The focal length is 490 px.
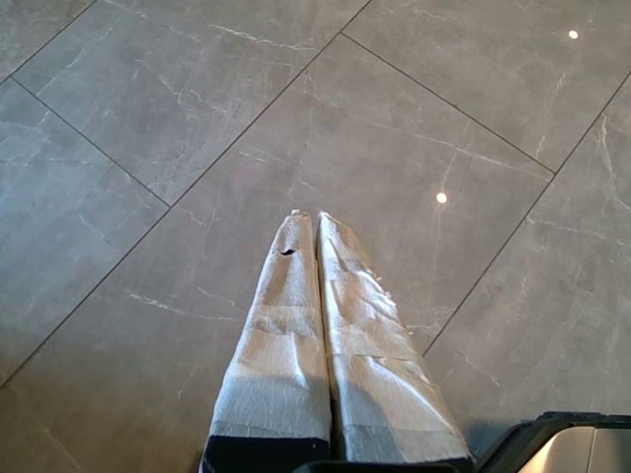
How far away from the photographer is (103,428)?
24.08 inches

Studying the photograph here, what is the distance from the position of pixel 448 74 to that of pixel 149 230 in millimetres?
548

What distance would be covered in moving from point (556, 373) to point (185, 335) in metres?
0.51

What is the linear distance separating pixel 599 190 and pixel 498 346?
300 mm

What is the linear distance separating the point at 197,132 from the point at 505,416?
1.990 feet

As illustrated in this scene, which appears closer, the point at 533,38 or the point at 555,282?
the point at 555,282

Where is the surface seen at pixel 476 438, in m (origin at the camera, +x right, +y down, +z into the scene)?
(0.208, 0.265, 0.652)

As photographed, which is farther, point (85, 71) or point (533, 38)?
point (533, 38)

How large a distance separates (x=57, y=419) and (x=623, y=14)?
1.11 m

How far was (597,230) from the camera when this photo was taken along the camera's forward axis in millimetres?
769

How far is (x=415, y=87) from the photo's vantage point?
2.723ft

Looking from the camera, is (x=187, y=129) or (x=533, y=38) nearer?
(x=187, y=129)

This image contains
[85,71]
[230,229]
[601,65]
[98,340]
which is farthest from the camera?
[601,65]

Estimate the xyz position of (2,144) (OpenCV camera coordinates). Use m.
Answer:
(-0.501, -0.147, 0.736)

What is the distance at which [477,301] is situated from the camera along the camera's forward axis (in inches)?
28.19

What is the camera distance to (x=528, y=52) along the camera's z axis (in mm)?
870

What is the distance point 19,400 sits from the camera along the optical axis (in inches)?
24.15

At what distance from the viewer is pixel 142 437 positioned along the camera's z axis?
61.2 centimetres

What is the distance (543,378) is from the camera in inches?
27.07

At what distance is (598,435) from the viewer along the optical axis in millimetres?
410

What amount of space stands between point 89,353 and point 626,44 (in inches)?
39.17

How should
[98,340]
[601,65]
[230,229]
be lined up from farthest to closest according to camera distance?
[601,65] > [230,229] > [98,340]

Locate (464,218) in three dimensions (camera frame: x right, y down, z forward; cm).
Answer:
(21.9, -2.7, 75.8)
